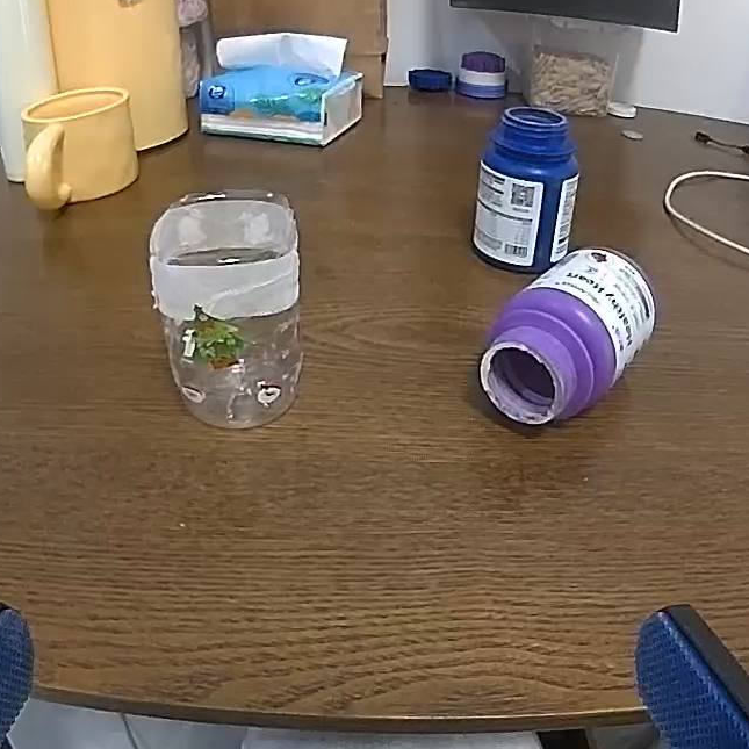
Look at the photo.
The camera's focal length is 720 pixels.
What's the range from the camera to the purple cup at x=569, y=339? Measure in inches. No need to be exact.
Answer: 12 inches from the camera.
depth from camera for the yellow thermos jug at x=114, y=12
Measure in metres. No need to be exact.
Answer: Around 0.55 metres.
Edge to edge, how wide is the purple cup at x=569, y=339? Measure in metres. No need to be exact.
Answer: 0.07 metres
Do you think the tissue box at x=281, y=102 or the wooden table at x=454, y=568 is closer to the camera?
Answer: the wooden table
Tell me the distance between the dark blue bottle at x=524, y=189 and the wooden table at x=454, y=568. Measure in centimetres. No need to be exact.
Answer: I get 25 centimetres.
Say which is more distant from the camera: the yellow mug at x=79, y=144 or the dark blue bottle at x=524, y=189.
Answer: It would be the yellow mug.
